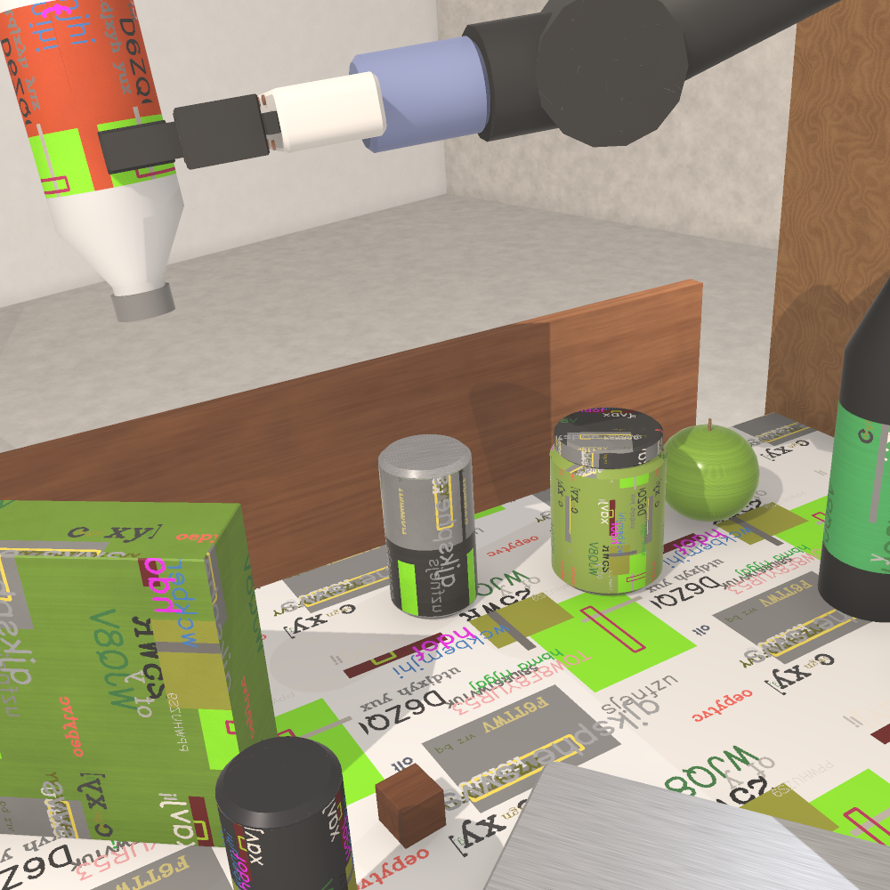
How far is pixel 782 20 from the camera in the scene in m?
0.513

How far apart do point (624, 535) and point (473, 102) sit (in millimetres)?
343

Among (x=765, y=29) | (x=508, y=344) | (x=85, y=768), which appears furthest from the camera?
(x=508, y=344)

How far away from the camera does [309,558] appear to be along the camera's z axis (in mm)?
988

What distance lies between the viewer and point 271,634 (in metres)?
0.757

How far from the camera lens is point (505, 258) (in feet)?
12.896

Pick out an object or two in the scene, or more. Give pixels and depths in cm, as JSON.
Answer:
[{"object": "can", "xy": [429, 525], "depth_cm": 72.4}, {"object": "jar", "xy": [608, 500], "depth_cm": 73.6}]

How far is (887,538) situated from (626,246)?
3.404 metres

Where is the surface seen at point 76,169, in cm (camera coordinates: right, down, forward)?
(-17.2, -12.8, 48.6)

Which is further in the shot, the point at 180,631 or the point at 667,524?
the point at 667,524

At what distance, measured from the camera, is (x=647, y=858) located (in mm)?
539

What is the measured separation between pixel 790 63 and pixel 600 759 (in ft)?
11.361

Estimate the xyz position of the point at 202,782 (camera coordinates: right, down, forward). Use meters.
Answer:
(-0.129, 0.180, 0.557)

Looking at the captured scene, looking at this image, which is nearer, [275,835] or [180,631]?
[275,835]

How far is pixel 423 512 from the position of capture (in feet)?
2.361

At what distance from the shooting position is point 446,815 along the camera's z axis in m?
0.589

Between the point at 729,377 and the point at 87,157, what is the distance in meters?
2.455

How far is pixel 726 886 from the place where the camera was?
52.0 cm
